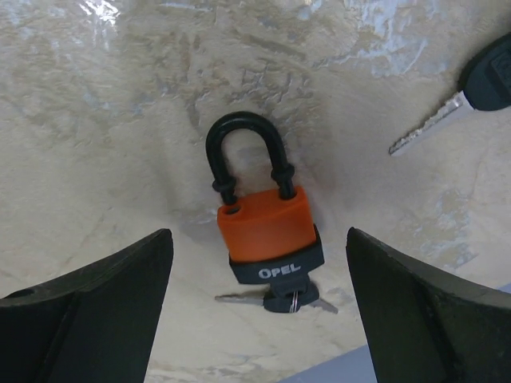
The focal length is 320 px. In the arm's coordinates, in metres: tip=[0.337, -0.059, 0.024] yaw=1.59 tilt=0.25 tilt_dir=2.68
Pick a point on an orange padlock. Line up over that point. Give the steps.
Orange padlock: at (266, 227)
Where the gripper would land: (258, 234)
Offset right in the image ~ 0.002 m
Offset up in the image ~ 0.008 m
Image right, in the arm's axes = (cos(yaw), sin(yaw)) = (cos(1.59), sin(1.59)) = (-0.019, 1.000)
Image up, in the arm's axes = (-sin(yaw), cos(yaw)) = (-1.000, -0.019)
Move = offset right * image right + offset up * image up = 0.002 * (-0.019, 1.000) + 0.008 * (-1.000, -0.019) = (-0.008, 0.002) m
New position = tip + move = (0.337, -0.059) + (-0.008, 0.002) = (0.329, -0.057) m
Distance to move = sqrt((-0.008)**2 + 0.002**2) = 0.008 m
Lined up before the move (within 0.02 m)? 0.008 < 0.02, so yes
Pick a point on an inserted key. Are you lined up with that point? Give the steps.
Inserted key: at (279, 302)
Where the gripper would land: (258, 234)
Offset right in the image ~ 0.012 m
Offset up in the image ~ -0.060 m
Image right, in the arm's axes = (cos(yaw), sin(yaw)) = (cos(1.59), sin(1.59)) = (-0.019, 1.000)
Image up, in the arm's axes = (-sin(yaw), cos(yaw)) = (-1.000, -0.019)
Move = offset right * image right + offset up * image up = 0.012 * (-0.019, 1.000) + (-0.060) * (-1.000, -0.019) = (0.060, 0.013) m
New position = tip + move = (0.337, -0.059) + (0.060, 0.013) = (0.397, -0.046) m
Distance to move = sqrt(0.060**2 + 0.013**2) = 0.061 m
Lined up (within 0.02 m)? 0.061 >= 0.02, so no
